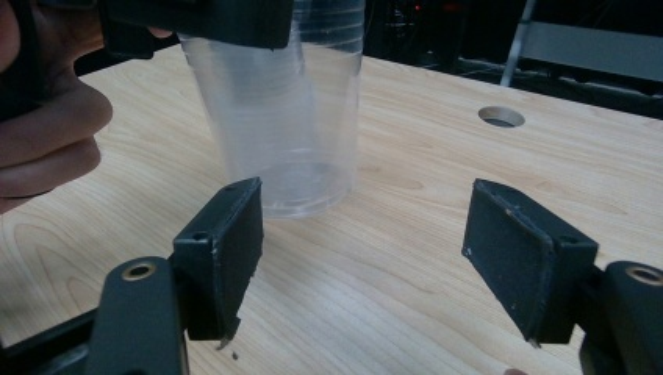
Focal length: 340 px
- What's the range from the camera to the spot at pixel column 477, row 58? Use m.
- Somewhere near 1.992 metres.
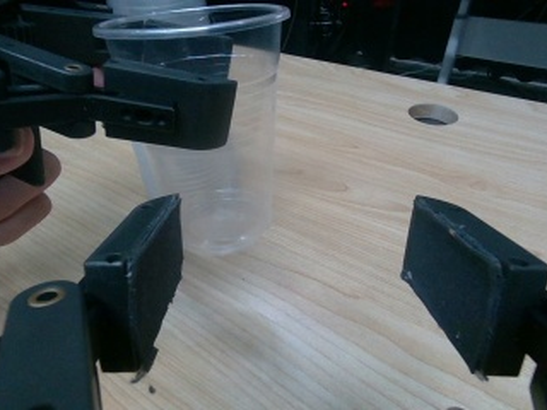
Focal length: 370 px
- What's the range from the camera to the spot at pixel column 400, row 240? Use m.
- Somewhere near 0.260 metres.
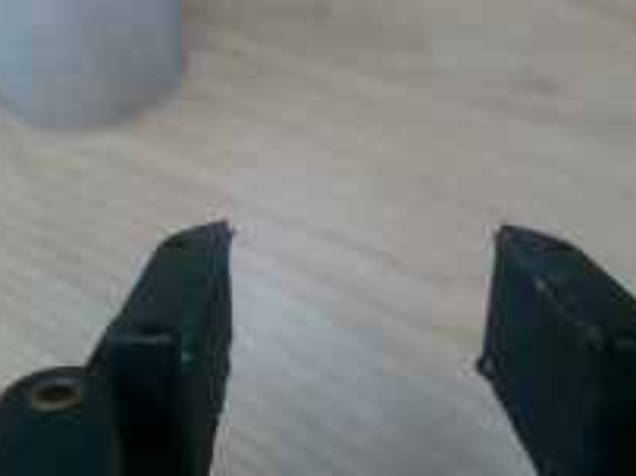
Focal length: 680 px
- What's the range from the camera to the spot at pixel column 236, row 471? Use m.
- Somewhere near 0.163 metres.
